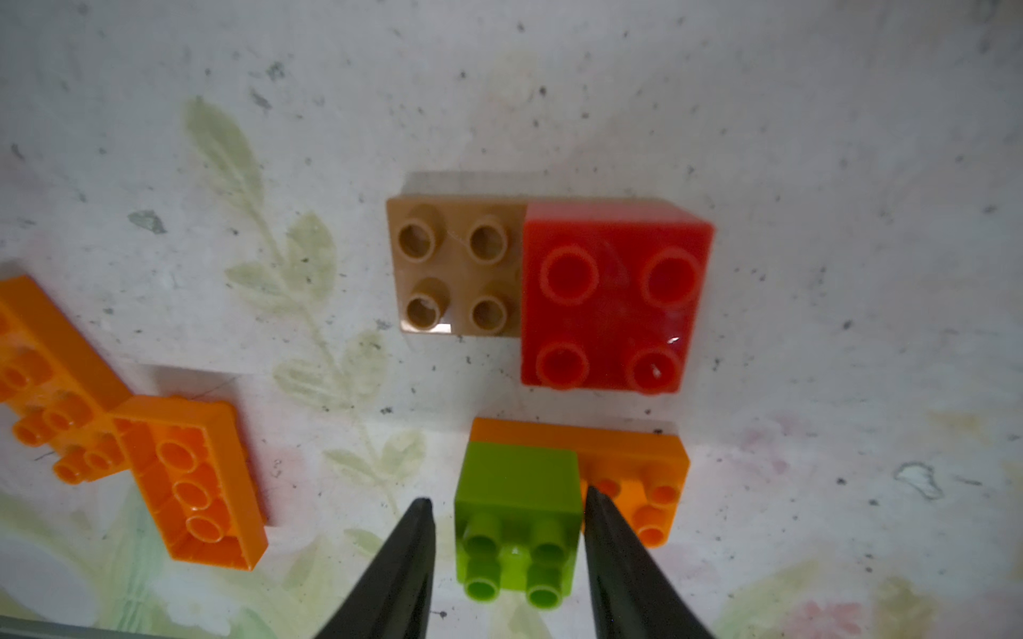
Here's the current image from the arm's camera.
The orange brick near column 179, row 435 — depth in cm? Format: JSON
Answer:
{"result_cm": 11.1}
Looking at the orange brick near column 179, row 435, how wide is it in cm? Format: JSON
Answer:
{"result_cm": 3.5}
Is the green brick near column 520, row 496 small enough across to fit a 2 centimeters opening? Format: JSON
Answer:
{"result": false}
closer to camera: the green brick near column 520, row 496 or the red square near column 613, row 258? Format: JSON
Answer:
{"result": "red square"}
